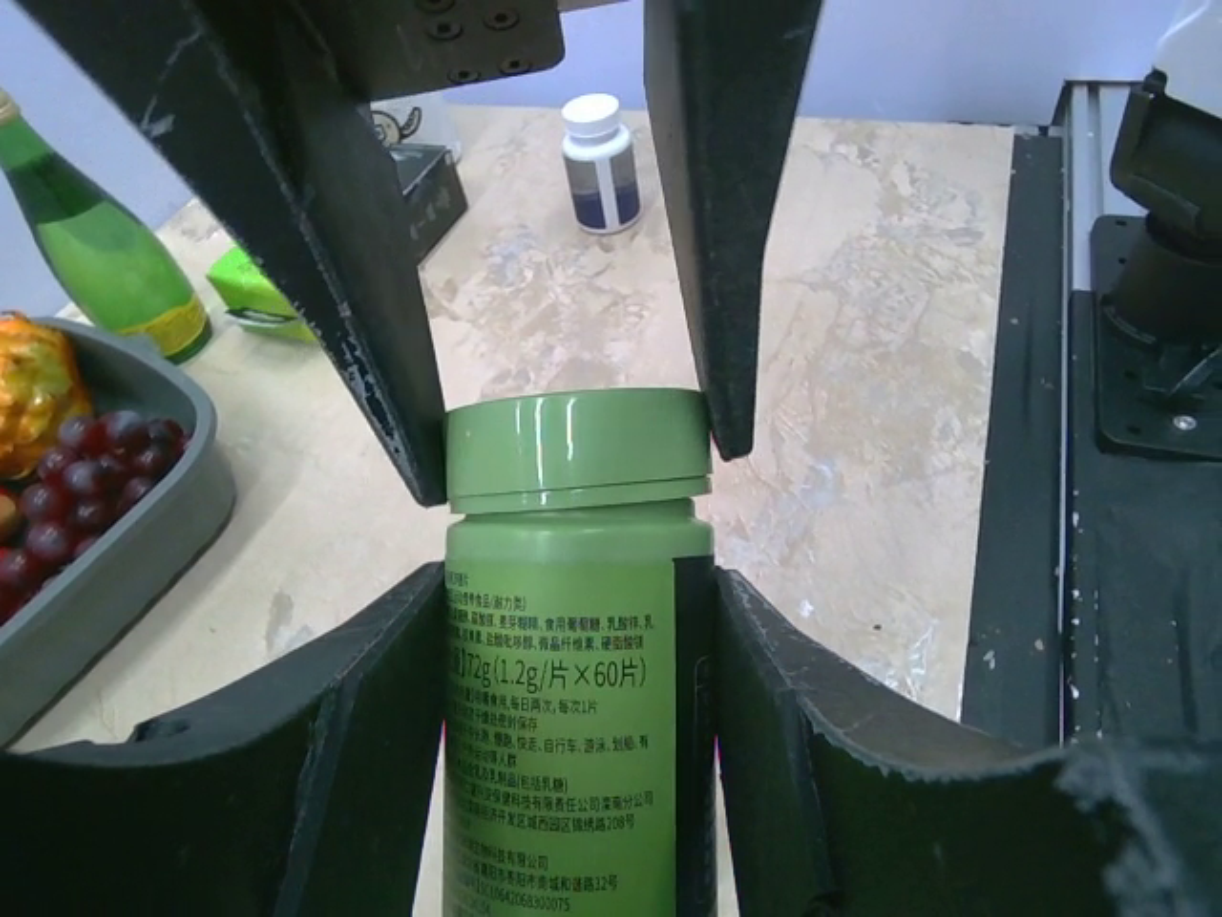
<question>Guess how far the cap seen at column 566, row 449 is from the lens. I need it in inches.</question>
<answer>about 4.5 inches</answer>
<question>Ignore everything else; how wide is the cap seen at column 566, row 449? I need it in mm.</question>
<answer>about 17 millimetres</answer>
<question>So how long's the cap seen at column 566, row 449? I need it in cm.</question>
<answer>about 4.4 centimetres</answer>
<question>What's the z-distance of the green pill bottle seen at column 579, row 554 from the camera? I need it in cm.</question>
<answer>about 11.3 centimetres</answer>
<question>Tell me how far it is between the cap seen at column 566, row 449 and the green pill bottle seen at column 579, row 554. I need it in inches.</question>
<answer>about 0.6 inches</answer>
